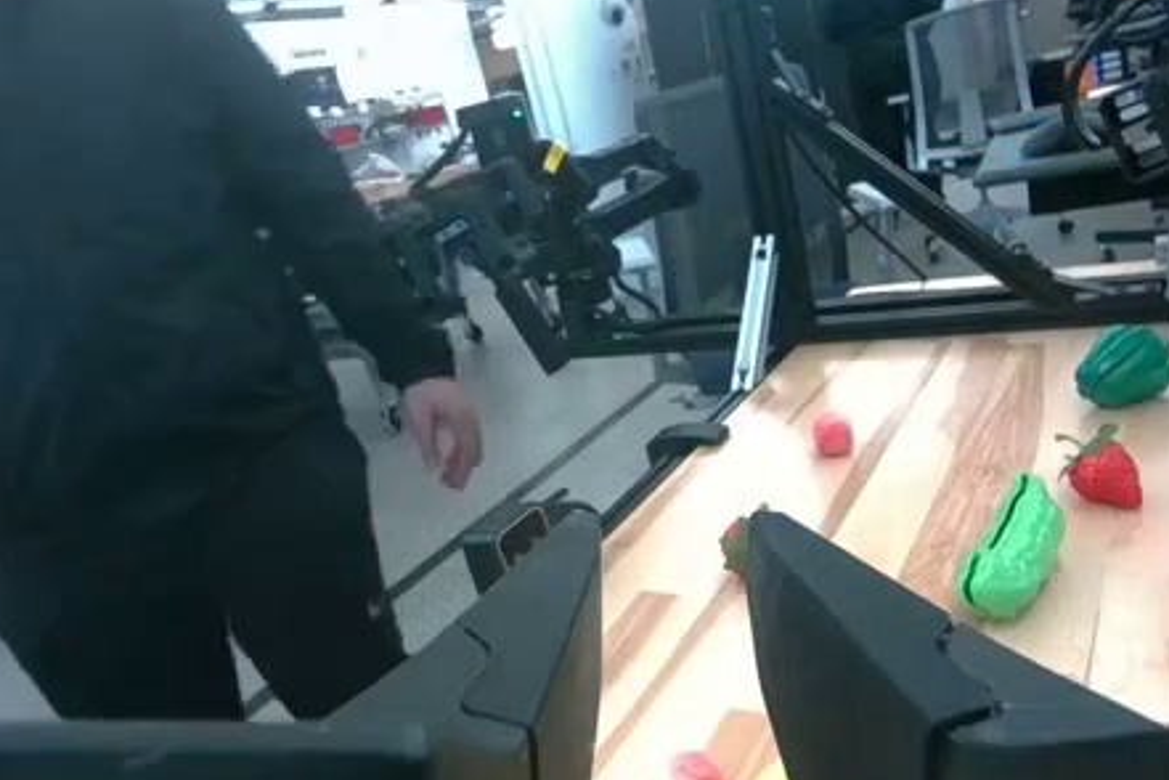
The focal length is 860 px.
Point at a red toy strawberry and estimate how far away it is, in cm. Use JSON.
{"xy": [1101, 470], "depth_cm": 43.9}
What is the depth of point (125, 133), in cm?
61.7
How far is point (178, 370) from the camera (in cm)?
65.8
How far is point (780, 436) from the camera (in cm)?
62.9
